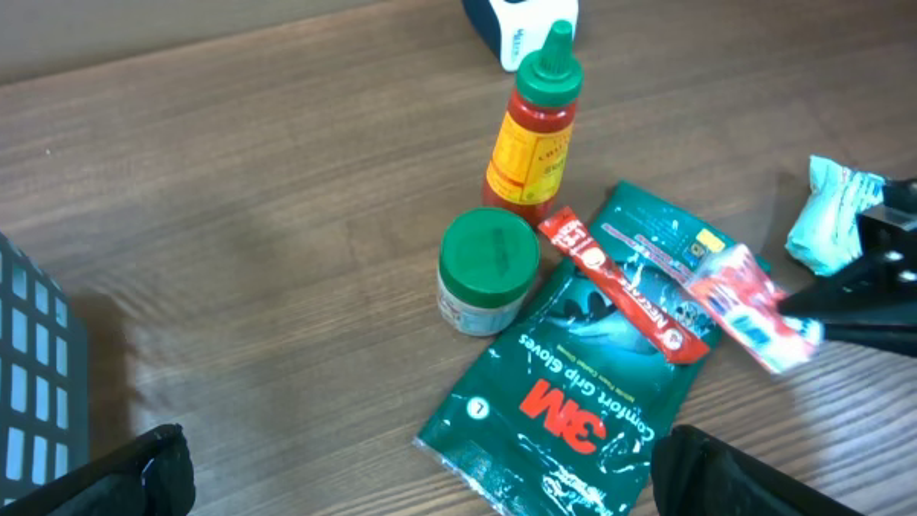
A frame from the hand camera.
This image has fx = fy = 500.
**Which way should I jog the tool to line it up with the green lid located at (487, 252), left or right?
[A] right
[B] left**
A

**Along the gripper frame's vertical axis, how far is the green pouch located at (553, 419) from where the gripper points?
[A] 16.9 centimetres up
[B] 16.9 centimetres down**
B

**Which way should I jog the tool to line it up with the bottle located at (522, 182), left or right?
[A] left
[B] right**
B

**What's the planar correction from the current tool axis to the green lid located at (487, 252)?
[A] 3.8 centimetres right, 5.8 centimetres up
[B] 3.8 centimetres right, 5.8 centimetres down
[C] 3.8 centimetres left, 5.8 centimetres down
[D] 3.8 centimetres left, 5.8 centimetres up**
B

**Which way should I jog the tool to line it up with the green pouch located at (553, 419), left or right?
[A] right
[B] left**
A

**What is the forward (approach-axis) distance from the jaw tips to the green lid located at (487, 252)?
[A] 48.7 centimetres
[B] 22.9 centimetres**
B

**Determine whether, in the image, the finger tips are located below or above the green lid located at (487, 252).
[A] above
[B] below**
B

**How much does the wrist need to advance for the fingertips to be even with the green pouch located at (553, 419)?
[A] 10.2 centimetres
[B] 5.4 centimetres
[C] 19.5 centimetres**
C

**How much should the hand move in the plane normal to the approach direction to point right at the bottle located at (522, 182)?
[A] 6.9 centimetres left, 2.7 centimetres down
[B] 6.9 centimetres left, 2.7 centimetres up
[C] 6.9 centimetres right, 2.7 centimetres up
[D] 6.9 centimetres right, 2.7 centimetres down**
D

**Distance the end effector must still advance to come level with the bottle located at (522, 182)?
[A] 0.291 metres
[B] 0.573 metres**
A

